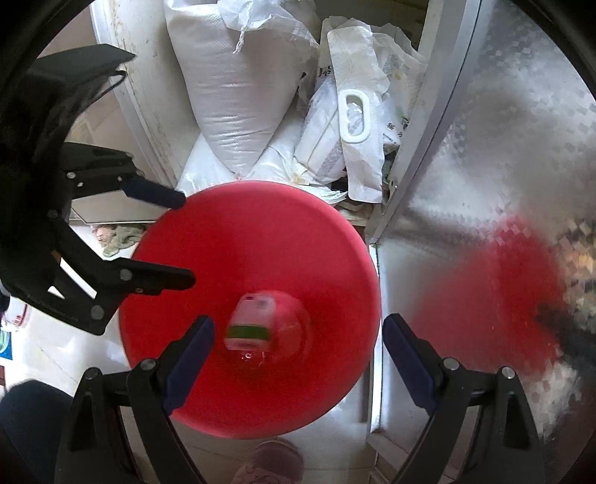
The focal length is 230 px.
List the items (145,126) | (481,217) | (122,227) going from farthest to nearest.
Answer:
(122,227) > (145,126) > (481,217)

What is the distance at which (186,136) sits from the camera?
32.6 cm

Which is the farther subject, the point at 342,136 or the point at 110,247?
the point at 110,247

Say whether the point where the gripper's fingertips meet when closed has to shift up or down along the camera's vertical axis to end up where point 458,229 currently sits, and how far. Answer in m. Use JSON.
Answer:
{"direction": "up", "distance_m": 0.056}

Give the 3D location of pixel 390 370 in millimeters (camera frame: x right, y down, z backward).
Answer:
(124, 161, -261)

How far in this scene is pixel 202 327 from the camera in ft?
0.319

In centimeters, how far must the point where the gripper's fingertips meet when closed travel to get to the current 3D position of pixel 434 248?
14.9

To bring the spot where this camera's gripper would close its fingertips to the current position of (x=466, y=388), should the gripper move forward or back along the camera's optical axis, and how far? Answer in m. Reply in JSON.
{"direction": "back", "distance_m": 0.081}

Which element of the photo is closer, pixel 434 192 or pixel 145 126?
pixel 434 192

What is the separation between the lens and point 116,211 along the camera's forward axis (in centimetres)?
34.2

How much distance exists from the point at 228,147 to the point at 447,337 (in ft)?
1.135

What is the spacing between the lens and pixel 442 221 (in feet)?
0.574

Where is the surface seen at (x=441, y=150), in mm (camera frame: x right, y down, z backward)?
(130, -95, -160)

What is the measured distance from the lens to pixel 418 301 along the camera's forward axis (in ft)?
0.716

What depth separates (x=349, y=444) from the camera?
293 millimetres

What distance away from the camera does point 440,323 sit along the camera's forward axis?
0.169 m

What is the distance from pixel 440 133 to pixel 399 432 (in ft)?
1.072

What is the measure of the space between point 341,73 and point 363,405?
1.659ft

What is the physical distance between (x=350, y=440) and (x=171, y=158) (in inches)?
22.92

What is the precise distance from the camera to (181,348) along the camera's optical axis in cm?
7.7

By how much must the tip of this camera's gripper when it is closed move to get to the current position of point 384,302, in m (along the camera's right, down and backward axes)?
(0.128, 0.037, -0.191)

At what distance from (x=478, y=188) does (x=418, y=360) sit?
133 mm

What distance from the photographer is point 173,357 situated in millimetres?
70

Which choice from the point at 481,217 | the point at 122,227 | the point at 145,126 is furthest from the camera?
the point at 122,227

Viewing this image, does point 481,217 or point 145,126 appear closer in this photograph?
point 481,217

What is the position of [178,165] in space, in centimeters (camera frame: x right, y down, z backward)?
(-21.1, -15.4, -32.5)

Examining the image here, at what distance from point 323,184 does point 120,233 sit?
48.8cm
